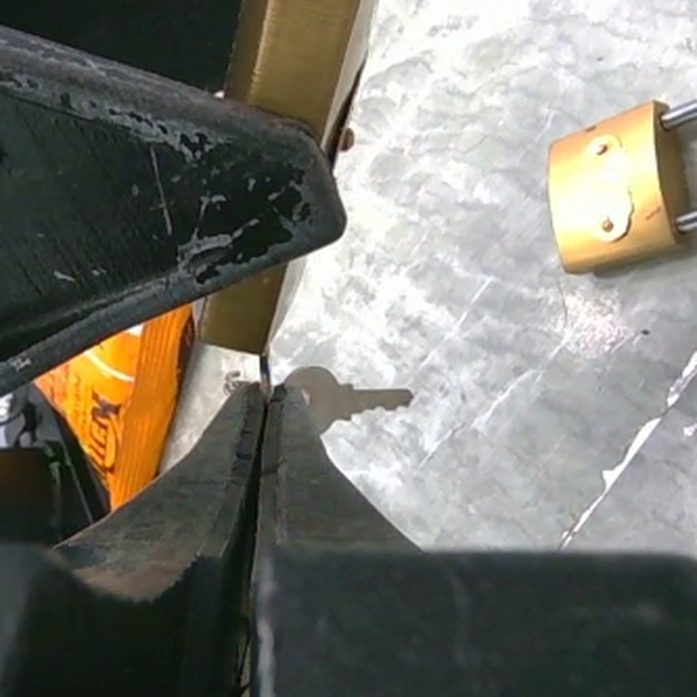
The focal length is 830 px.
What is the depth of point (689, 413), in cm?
19.4
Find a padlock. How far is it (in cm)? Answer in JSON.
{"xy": [622, 210], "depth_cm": 20.0}
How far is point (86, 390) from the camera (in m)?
0.398
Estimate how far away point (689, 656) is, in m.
0.031
